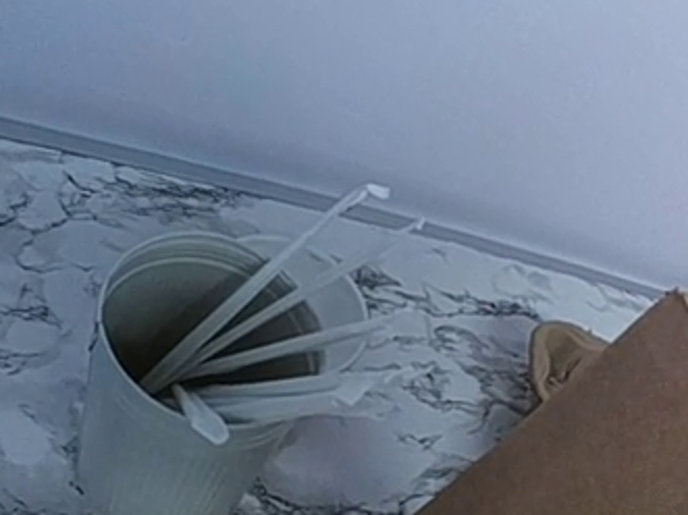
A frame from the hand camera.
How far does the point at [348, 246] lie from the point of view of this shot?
60.0 cm

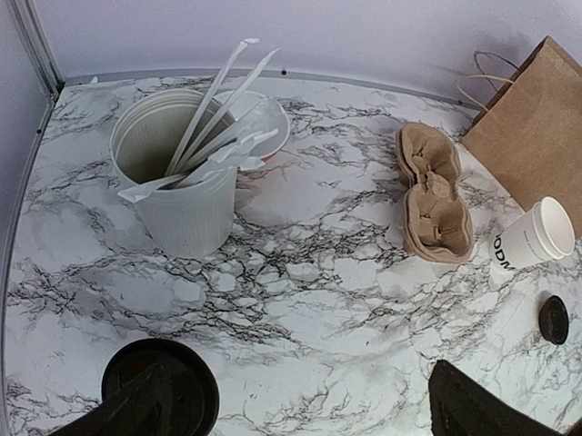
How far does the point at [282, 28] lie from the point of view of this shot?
42.7 cm

